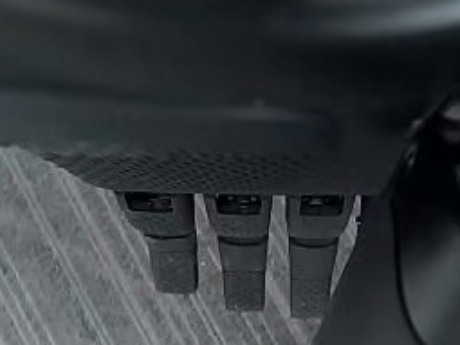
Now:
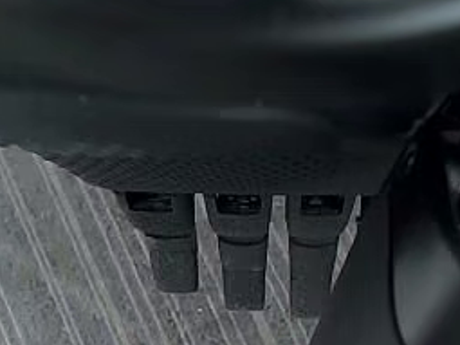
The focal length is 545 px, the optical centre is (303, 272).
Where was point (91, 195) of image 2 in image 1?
hidden
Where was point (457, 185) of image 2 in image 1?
on the gripper
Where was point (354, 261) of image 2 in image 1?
on the gripper
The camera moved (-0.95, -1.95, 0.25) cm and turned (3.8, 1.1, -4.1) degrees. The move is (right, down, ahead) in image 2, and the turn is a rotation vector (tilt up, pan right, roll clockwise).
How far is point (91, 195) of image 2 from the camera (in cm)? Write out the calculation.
Match in image 1: hidden, so can't triangulate
Depth: about 62.4 cm
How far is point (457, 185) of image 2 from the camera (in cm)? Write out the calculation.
Match in image 1: it moves with the camera, so can't triangulate
Depth: about 5.9 cm
